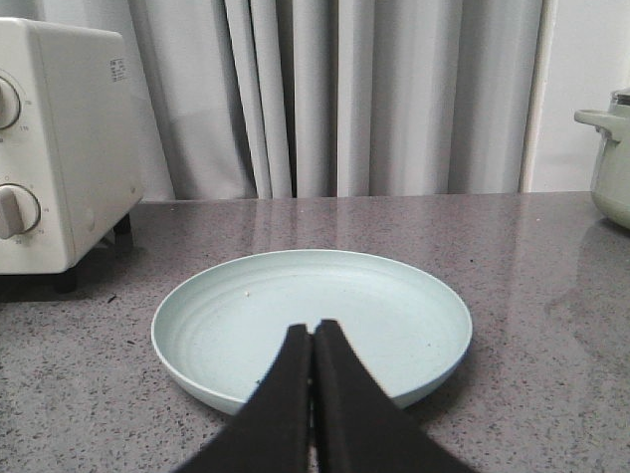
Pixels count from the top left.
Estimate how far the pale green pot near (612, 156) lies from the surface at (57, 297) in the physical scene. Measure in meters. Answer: 0.546 meters
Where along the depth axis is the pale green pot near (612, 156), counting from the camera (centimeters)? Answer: 51.2 centimeters
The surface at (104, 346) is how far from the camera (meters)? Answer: 0.327 meters
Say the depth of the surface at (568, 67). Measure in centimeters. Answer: 64.6 centimeters
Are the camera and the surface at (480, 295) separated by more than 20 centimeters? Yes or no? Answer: yes
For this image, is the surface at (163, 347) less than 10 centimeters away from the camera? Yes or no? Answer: no
